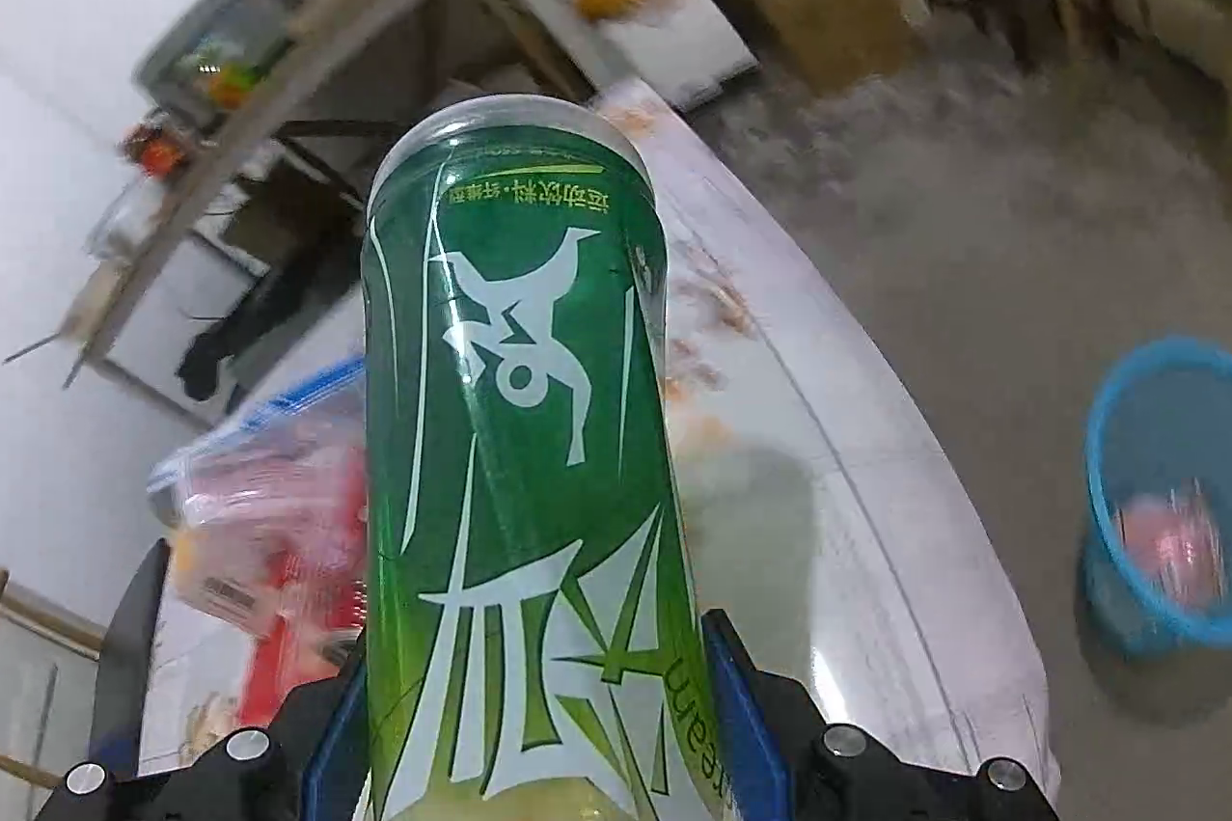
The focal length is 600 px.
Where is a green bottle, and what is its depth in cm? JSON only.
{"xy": [520, 473], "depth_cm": 9.4}
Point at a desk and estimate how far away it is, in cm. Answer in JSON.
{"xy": [887, 617], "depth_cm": 15.4}
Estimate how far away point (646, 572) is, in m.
0.095
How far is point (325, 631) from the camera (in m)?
0.315
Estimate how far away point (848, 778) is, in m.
0.064
